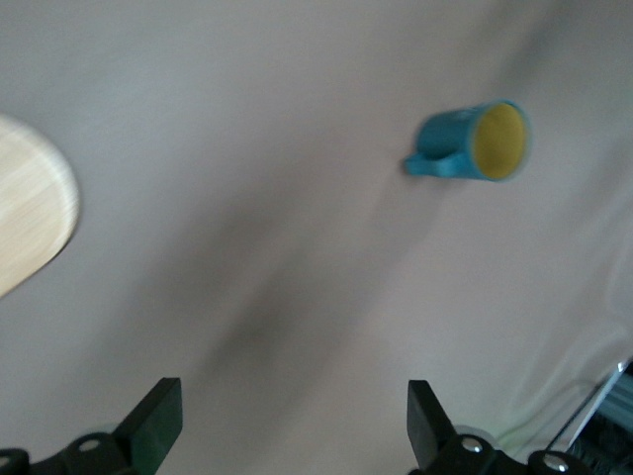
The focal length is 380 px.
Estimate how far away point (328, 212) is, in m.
0.424
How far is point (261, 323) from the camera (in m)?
0.417
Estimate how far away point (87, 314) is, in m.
0.350
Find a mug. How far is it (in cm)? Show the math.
Pixel: (493, 150)
Edge pixels: (417, 140), (528, 140)
Apparent size = 528 - 417 = 111 px
Physical size ≈ 11.3 cm
Depth = focal length * physical size / apparent size = 380 * 11.3 / 111 = 38.7 cm
